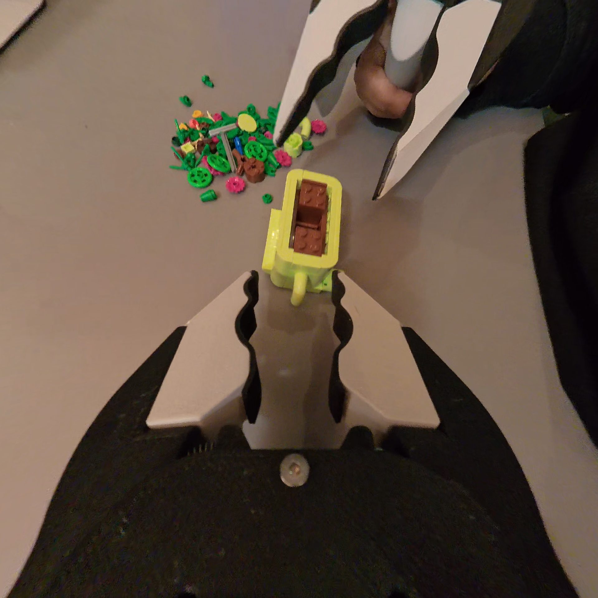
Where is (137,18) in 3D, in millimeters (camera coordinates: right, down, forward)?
(-166, -289, 259)

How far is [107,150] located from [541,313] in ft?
1.182

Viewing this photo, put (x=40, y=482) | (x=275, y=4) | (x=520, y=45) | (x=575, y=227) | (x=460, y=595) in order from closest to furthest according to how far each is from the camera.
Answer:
(x=460, y=595)
(x=40, y=482)
(x=575, y=227)
(x=520, y=45)
(x=275, y=4)

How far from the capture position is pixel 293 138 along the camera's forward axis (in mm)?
208

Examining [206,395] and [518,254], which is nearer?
[206,395]

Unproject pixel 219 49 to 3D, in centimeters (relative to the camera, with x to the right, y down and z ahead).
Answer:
(-8.1, -25.2, 25.4)

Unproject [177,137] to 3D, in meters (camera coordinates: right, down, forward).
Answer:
(-0.100, -0.133, 0.207)

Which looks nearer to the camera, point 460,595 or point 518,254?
point 460,595

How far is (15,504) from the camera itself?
12.7cm

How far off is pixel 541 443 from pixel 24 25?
21.78 inches

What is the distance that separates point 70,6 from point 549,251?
50.5 cm

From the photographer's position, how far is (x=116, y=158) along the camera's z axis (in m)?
0.201

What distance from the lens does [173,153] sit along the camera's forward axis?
0.208 m

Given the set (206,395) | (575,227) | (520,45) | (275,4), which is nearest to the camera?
(206,395)

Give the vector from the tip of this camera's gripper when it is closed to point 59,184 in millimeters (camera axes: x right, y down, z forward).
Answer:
(-181, -72, 37)

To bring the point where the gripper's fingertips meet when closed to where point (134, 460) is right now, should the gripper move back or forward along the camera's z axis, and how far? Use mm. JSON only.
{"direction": "back", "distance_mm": 98}

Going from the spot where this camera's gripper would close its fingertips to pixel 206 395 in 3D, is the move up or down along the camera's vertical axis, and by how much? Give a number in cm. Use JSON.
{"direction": "down", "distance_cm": 4.1}

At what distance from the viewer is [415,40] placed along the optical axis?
0.159 meters

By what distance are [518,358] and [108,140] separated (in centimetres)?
35.5

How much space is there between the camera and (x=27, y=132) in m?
0.203

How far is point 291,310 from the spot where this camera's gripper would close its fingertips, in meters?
0.031

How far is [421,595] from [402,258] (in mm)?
184

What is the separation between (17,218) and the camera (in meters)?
0.178

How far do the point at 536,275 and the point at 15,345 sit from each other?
1.192ft

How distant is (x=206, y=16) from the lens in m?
0.269

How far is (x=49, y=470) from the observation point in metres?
0.133
